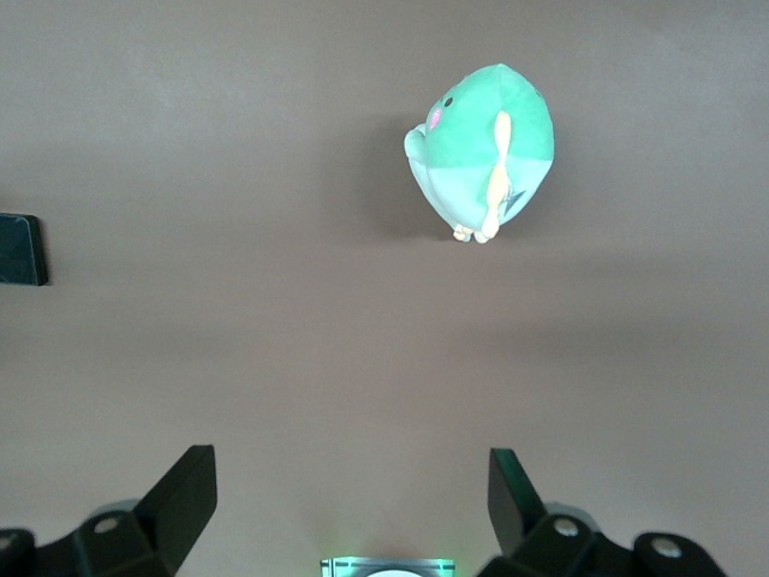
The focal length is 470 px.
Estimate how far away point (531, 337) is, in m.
0.57
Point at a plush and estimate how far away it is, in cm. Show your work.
Location: (482, 150)
Edge pixels: (435, 103), (531, 198)
Span in pixels = sqrt((531 - 435)^2 + (198 - 103)^2) = 135 px
True span ≈ 10.6 cm
Distance = focal length * true span / span in pixels = 470 * 10.6 / 135 = 36.9 cm
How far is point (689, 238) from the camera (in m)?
0.54
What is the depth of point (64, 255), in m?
0.56
